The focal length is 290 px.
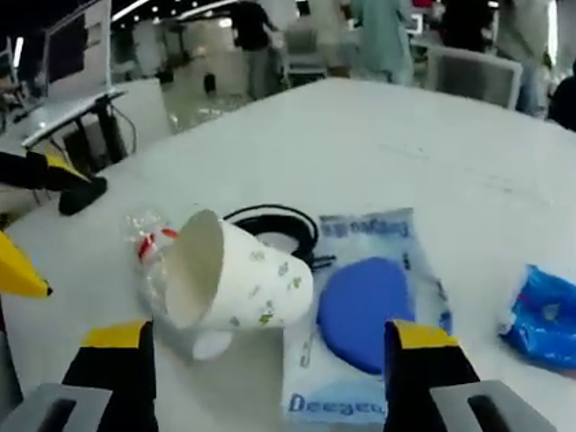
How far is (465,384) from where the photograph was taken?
6.3 cm

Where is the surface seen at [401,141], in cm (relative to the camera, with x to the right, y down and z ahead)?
(21.2, -13.5, 49.6)

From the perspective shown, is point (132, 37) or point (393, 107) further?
point (132, 37)

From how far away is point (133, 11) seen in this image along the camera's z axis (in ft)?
11.80

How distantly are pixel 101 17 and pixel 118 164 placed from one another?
34.5 cm

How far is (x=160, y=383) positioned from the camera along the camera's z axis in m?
0.17

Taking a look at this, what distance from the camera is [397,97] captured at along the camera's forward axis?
2.519 feet

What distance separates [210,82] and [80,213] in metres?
4.69

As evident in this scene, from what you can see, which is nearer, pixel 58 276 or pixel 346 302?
pixel 346 302

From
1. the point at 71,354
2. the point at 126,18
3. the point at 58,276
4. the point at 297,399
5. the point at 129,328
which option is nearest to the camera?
the point at 129,328

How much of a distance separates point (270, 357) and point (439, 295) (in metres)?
0.14

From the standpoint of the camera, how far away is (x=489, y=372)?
0.508 ft

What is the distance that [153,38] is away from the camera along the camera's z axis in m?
3.94

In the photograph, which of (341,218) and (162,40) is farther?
(162,40)

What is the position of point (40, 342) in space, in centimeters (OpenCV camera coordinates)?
(-23.4, 12.9, 18.2)

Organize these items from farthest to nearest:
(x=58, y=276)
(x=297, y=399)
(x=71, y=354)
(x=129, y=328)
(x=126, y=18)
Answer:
1. (x=126, y=18)
2. (x=58, y=276)
3. (x=71, y=354)
4. (x=297, y=399)
5. (x=129, y=328)

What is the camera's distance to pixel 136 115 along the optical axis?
167.0 centimetres

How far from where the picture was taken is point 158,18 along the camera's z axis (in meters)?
3.85

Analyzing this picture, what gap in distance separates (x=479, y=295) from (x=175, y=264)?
25.2 cm

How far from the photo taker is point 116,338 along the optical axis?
0.08m

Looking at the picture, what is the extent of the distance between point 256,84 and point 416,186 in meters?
3.48

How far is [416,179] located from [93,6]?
749mm

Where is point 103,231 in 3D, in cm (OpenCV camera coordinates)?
(-24.2, 2.4, 32.7)
